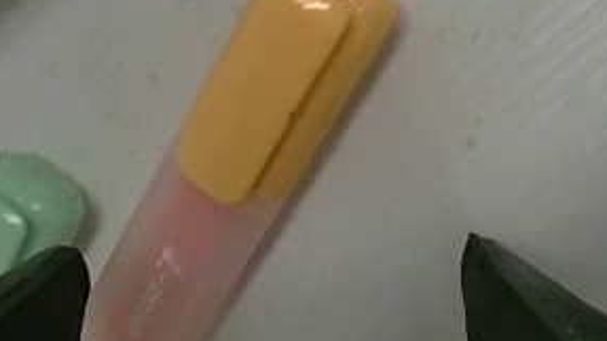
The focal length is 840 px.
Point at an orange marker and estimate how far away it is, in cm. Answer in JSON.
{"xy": [320, 18], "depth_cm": 14.0}
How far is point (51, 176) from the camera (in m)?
0.17
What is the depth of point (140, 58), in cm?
16.2
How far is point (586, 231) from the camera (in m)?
0.14
